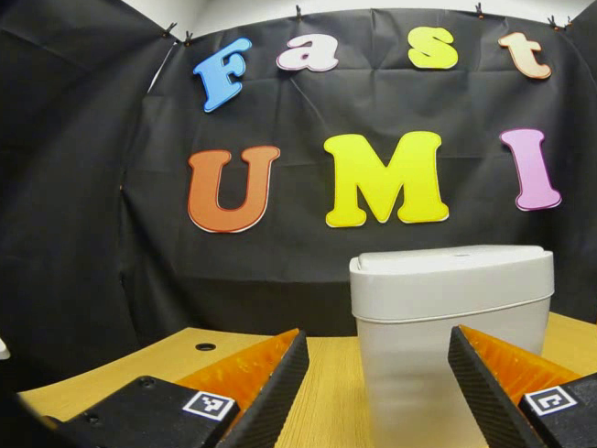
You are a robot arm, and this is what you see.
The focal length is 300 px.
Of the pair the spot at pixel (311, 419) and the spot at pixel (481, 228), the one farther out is the spot at pixel (481, 228).
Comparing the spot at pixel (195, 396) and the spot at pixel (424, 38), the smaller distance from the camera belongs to the spot at pixel (195, 396).
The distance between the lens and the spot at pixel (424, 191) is 73cm.
